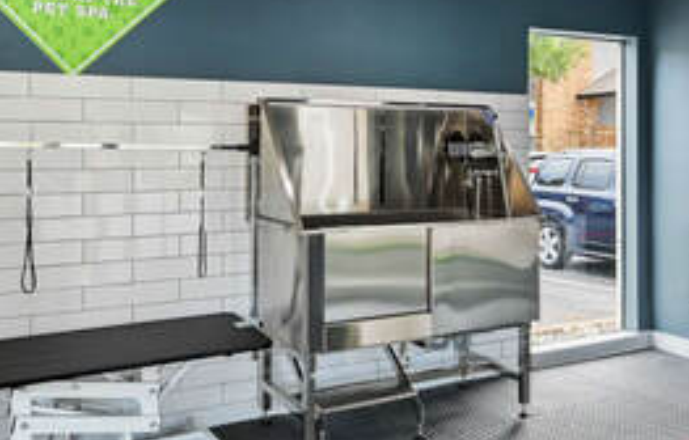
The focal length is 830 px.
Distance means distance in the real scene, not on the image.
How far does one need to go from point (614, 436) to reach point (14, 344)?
104 inches

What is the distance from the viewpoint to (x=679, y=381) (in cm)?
463

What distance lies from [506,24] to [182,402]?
2.75m

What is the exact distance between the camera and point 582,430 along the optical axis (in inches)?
153

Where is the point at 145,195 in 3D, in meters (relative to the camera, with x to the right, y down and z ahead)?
(-0.88, -0.11, 3.84)

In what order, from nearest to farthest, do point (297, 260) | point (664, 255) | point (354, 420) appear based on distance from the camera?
point (297, 260)
point (354, 420)
point (664, 255)

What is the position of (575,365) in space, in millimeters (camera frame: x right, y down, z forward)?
(1425, 893, 5026)

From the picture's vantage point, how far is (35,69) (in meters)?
3.63

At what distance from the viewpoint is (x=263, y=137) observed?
155 inches

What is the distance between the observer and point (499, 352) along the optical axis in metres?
4.87

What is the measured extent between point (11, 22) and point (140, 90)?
1.88 feet

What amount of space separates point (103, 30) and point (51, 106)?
1.34ft

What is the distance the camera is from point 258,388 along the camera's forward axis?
4.14 meters

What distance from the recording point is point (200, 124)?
12.9 feet

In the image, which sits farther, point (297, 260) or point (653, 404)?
point (653, 404)

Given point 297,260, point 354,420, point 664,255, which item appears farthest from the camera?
point 664,255

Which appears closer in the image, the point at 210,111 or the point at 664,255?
the point at 210,111

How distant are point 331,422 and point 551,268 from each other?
13.8 feet

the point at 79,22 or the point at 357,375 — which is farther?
the point at 357,375

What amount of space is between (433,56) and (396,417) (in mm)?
1951

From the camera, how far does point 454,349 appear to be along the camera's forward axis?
469 centimetres

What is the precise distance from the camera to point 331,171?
13.8 ft

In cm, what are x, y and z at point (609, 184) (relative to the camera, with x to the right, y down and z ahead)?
(229, -30, 701)
